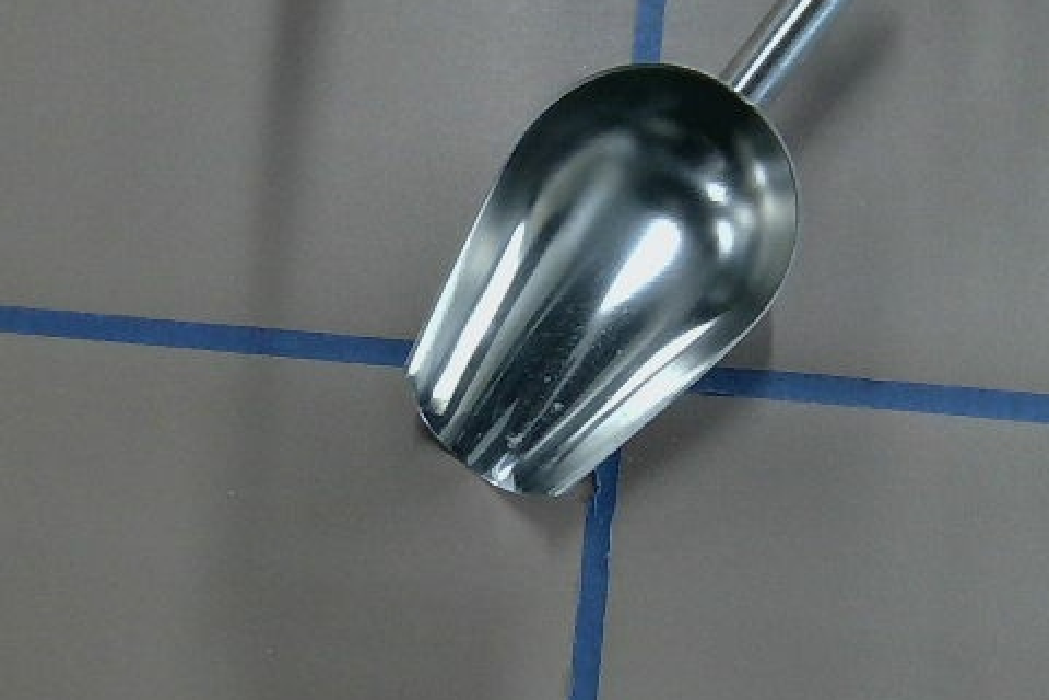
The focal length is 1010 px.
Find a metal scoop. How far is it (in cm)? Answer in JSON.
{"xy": [628, 248], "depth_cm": 33.3}
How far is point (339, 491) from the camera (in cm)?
36.4
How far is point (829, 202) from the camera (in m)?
0.355
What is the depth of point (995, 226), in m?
0.349
